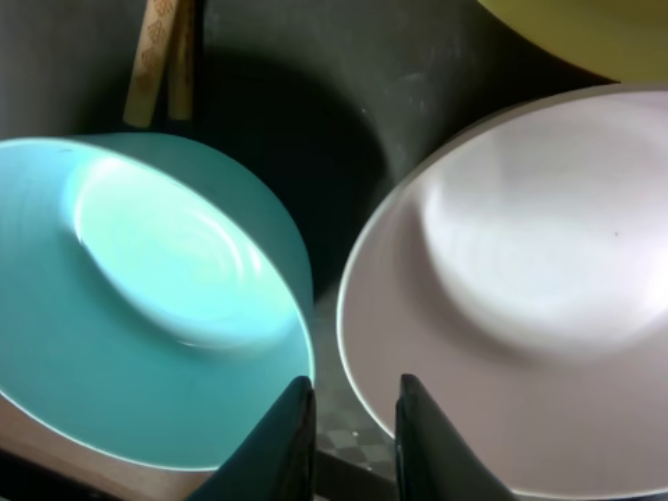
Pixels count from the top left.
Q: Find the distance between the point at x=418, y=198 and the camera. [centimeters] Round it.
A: 14cm
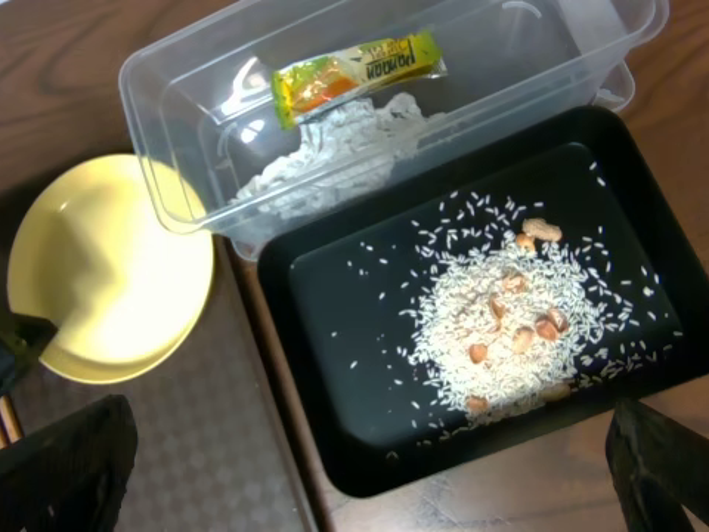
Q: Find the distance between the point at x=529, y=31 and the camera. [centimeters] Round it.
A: 38cm
